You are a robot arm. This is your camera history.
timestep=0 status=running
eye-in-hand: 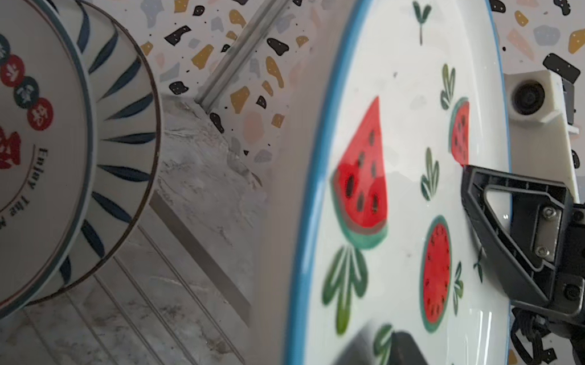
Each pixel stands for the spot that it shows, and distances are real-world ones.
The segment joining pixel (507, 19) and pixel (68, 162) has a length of 647 mm.
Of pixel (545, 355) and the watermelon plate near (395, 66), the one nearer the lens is the watermelon plate near (395, 66).
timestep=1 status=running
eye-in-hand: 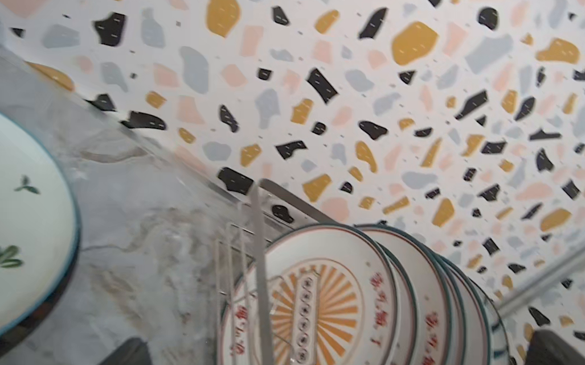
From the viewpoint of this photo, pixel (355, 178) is 631 mm away.
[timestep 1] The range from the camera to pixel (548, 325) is 796 mm.
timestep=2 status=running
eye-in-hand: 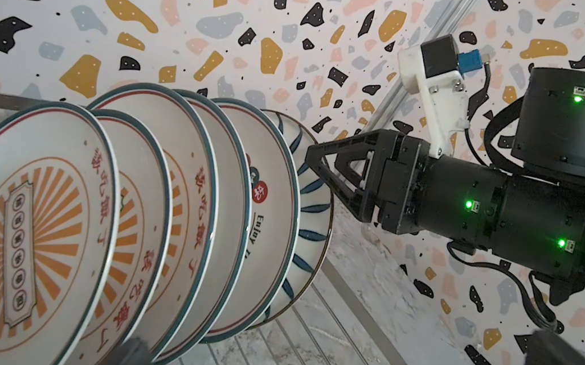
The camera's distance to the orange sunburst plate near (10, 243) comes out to 280 mm.
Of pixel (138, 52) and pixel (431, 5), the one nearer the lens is pixel (138, 52).
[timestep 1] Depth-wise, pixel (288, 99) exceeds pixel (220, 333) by 138 mm.
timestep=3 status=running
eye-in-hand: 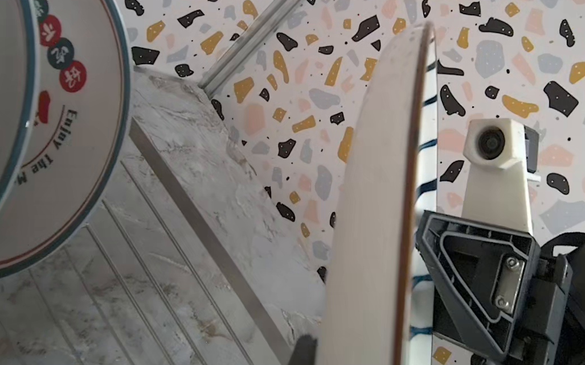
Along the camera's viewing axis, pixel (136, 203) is 456 mm out.
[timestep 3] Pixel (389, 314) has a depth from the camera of 62 mm.
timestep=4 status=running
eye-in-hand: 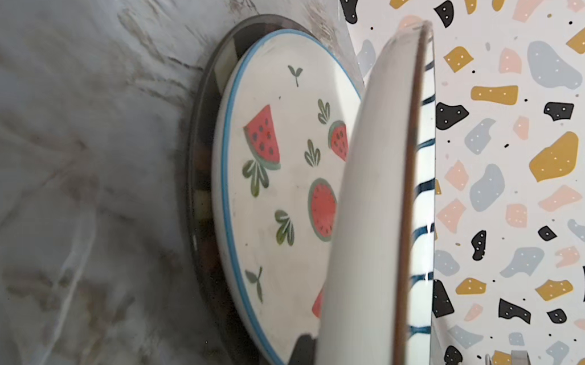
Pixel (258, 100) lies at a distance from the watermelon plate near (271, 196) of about 50 mm.
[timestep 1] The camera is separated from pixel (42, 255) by 311 mm.
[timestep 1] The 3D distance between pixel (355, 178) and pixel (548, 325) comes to 562 mm.
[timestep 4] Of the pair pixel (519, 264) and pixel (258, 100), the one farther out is pixel (519, 264).
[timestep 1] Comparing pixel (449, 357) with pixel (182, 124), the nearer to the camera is pixel (449, 357).
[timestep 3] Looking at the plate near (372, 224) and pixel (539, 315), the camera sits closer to the plate near (372, 224).
